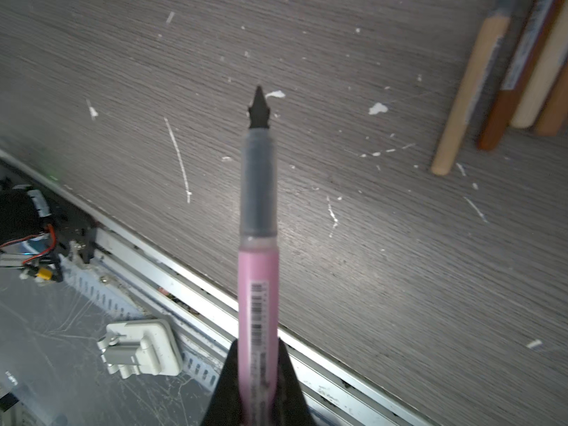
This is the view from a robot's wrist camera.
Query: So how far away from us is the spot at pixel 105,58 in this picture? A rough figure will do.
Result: The depth is 0.22 metres.
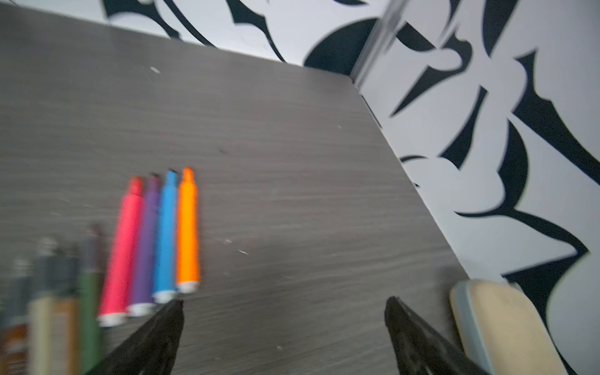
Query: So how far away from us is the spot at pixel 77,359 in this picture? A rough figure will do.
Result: The depth is 0.14 metres.
